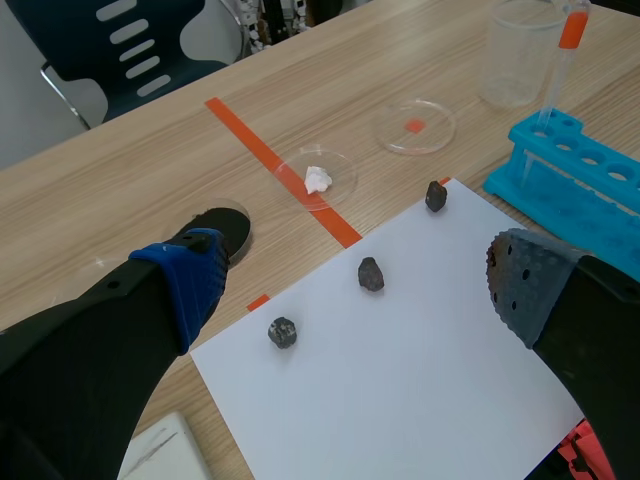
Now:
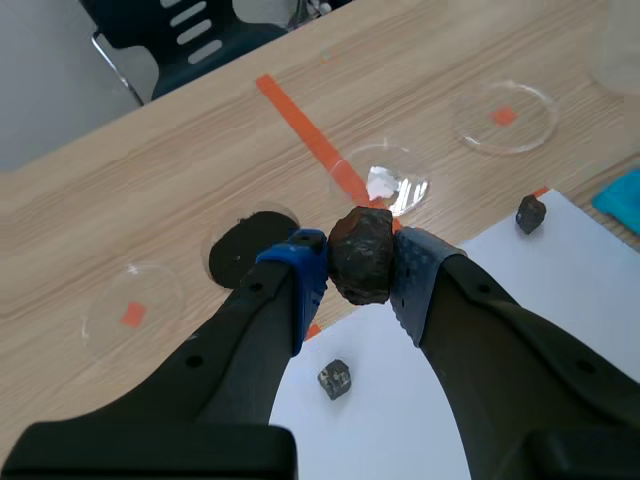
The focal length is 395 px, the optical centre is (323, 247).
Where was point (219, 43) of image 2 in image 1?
[167, 78]
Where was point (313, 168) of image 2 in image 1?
[259, 171]
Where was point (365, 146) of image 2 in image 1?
[303, 152]
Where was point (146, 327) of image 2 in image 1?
hidden
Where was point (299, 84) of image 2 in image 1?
[244, 105]
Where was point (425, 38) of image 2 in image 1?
[351, 67]
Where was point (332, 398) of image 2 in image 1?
[281, 347]
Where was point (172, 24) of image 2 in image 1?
[121, 59]
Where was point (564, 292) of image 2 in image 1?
[463, 252]
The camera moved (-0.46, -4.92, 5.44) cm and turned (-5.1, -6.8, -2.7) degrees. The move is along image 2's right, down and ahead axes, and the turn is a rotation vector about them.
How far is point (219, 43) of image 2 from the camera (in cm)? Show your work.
Same point in image 1: (167, 78)
Lens distortion: small
Corrected for the turn = (167, 78) rotated by (5.1, 6.8, 2.7) degrees = (222, 36)
Shift in y = 36 − 43 = -7 px, too small to triangulate
Depth by eye ≈ 110.6 cm
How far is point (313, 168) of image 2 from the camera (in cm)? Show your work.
Same point in image 1: (259, 171)
Lens distortion: small
Corrected for the turn = (259, 171) rotated by (5.1, 6.8, 2.7) degrees = (310, 133)
Shift in y = 133 − 168 = -35 px
Pixels from centre = 133 − 247 = -114 px
Depth = (focal length × move down − pixels from centre × move ahead) / shift = (395 × (-4.92) − (-114) × 5.44) / (-35) = (-1943.4 − (-620.16)) / (-35) = -1323.24 / (-35) = 37.8 cm
